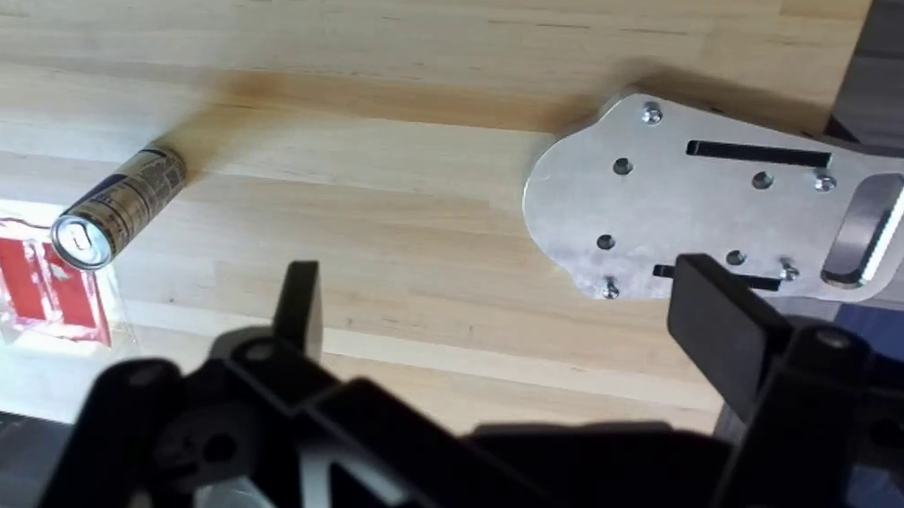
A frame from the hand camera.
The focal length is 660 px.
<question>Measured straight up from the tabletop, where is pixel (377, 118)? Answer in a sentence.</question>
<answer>Its height is 0.0 cm.</answer>
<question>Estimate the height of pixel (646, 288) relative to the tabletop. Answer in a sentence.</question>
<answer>It's 1.6 cm up.</answer>
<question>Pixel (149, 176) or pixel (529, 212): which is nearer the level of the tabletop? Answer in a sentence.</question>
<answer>Pixel (529, 212) is lower.</answer>
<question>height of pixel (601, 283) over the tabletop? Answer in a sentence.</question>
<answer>It's 1.6 cm up.</answer>
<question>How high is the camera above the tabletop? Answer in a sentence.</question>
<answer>It's 50.7 cm up.</answer>
